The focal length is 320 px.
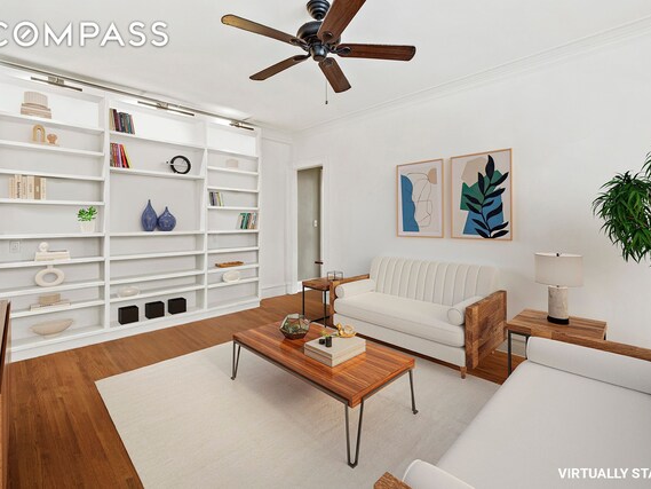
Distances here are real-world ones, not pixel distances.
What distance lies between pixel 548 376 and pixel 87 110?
15.8 feet

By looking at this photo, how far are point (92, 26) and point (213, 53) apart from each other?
0.90 m

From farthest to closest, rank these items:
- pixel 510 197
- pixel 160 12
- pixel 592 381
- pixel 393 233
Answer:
1. pixel 393 233
2. pixel 510 197
3. pixel 160 12
4. pixel 592 381

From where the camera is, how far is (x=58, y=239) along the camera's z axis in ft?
11.3

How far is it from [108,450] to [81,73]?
11.5 feet

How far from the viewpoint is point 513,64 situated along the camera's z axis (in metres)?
3.04

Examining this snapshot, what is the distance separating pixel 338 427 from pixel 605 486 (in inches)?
54.0

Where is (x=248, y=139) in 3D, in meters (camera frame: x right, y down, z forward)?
(-1.24, -1.70, 5.20)

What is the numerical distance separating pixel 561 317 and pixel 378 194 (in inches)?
99.1

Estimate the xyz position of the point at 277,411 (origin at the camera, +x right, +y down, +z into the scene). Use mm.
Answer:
(-331, 1149, 2208)

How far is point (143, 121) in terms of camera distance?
408cm

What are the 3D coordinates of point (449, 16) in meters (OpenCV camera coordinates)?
(0.91, -1.68, 2.35)

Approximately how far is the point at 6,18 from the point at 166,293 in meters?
2.85

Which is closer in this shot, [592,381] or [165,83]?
[592,381]

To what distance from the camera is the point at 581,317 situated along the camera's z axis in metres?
2.76

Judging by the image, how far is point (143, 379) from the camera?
105 inches

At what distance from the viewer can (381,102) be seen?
4038 millimetres

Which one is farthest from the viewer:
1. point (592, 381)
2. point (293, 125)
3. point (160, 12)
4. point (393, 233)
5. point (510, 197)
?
point (293, 125)

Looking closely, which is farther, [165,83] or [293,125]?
[293,125]

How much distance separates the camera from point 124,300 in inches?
151

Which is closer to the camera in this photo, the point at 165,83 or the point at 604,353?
the point at 604,353

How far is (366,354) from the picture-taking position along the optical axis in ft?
7.11

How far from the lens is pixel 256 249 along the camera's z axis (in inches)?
196
